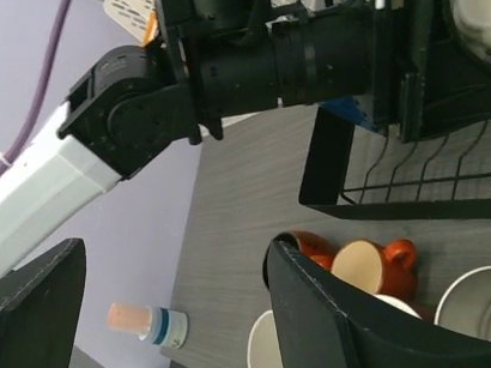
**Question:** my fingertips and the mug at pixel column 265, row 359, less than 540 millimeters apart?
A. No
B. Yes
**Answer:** B.

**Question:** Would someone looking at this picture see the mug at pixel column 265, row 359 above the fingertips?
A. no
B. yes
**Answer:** A.

